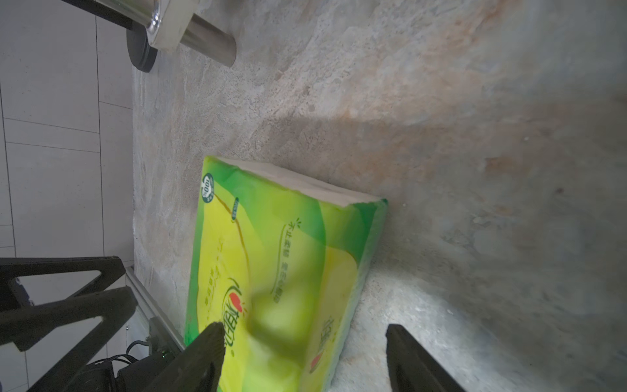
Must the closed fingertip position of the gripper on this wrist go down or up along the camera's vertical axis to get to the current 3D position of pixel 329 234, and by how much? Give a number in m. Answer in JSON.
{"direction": "up", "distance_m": 0.040}

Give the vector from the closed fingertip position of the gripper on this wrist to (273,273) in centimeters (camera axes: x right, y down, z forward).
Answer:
(-1.5, -2.1, 0.7)

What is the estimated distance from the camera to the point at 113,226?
52.3cm

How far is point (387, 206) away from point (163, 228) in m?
0.393

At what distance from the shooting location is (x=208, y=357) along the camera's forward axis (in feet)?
0.256

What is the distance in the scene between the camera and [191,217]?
1.016 feet

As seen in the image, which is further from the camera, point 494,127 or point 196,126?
point 196,126

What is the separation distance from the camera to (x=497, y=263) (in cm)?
9.9

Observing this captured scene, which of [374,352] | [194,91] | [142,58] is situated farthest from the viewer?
[142,58]

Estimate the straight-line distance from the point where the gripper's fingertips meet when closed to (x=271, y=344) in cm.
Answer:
2.1

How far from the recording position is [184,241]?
33.0 cm

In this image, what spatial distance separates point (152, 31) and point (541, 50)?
24.4cm

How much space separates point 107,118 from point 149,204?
23.8cm

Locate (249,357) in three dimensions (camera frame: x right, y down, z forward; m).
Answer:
(-0.028, 0.072, 0.113)

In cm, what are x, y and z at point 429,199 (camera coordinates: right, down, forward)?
(6.6, -0.4, 11.5)

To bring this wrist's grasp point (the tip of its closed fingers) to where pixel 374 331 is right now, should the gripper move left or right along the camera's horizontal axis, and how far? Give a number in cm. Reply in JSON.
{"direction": "right", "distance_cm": 4.3}

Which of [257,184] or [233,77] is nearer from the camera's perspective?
[257,184]

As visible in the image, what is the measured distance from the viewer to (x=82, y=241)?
490 mm

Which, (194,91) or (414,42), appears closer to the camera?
(414,42)

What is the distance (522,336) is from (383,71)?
139mm

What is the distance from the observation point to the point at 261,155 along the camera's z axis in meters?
0.204

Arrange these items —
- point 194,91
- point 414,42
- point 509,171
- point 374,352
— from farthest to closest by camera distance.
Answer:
1. point 194,91
2. point 374,352
3. point 414,42
4. point 509,171

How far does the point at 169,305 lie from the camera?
1.239ft

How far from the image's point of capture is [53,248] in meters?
0.462

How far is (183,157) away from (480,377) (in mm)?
365

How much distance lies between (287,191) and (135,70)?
558 millimetres

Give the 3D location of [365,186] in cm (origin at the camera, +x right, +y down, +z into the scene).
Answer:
(3.9, -1.2, 13.8)
